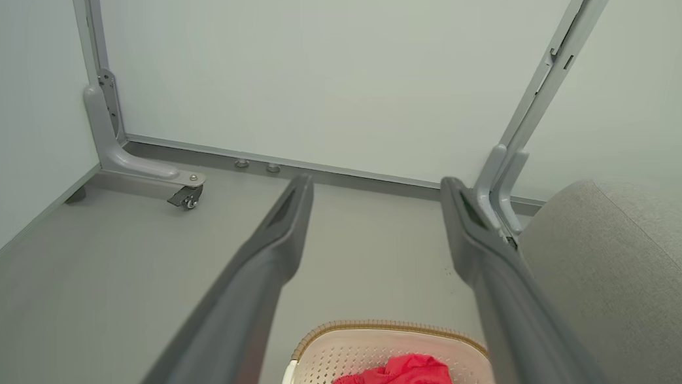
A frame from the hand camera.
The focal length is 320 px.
what is distance of the basket at 367,337 to the camera -> In this image, the depth of the basket at 367,337 is roughly 46.9 centimetres.
How far away does the spot at pixel 541,173 sit from the point where this was shot? -> The distance between the lens and the spot at pixel 541,173 is 88.0 centimetres.
camera to the spot at pixel 584,3 distance pls -> Seen from the camera, the spot at pixel 584,3 lies at a depth of 61.1 centimetres.
Tell me the distance from the viewpoint to the spot at pixel 180,93. -> The photo places the spot at pixel 180,93 at a depth of 73.7 centimetres.
